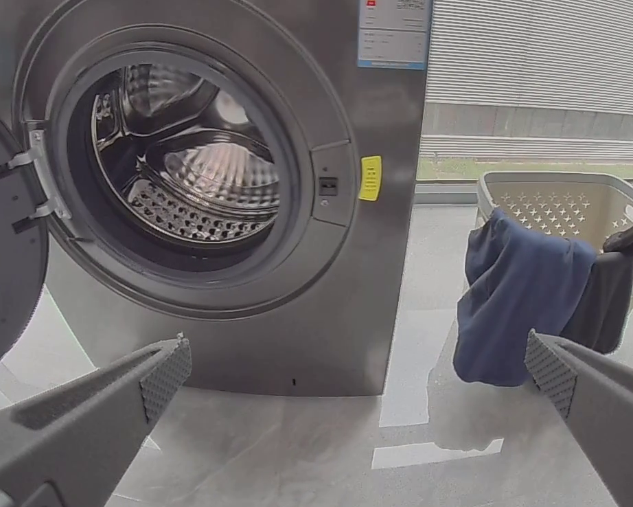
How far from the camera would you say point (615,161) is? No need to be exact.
118 centimetres
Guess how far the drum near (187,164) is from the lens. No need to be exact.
72 centimetres
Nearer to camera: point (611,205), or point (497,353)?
Point (497,353)
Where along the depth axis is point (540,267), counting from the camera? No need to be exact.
47 centimetres
